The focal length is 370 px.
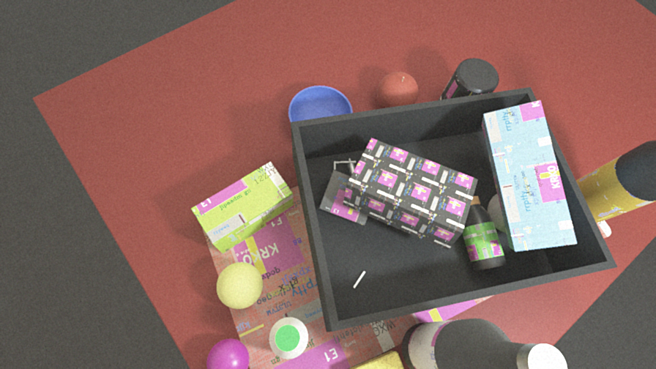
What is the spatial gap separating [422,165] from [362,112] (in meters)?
0.123

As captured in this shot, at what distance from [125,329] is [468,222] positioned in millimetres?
1103

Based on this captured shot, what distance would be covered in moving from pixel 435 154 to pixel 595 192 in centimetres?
25.0

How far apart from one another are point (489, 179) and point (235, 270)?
469 millimetres

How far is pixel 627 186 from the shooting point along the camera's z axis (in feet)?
1.676

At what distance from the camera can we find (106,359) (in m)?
1.126

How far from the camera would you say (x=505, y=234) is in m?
0.636

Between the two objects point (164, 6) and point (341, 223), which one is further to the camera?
point (164, 6)

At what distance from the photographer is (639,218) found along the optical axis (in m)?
0.667

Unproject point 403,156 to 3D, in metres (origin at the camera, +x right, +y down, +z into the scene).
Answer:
(0.115, -0.043, 0.563)

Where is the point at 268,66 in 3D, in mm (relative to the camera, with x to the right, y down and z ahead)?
(-119, -237, 740)

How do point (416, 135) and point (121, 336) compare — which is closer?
point (416, 135)

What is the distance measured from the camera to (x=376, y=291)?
23.10 inches

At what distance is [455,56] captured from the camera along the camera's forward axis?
2.562 ft

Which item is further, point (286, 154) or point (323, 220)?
point (286, 154)

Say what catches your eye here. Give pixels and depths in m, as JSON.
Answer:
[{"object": "bottle", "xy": [482, 239], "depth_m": 0.576}, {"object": "box", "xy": [527, 178], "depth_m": 0.517}]

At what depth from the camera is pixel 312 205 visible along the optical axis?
1.675ft

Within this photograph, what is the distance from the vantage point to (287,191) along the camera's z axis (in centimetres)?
56.3
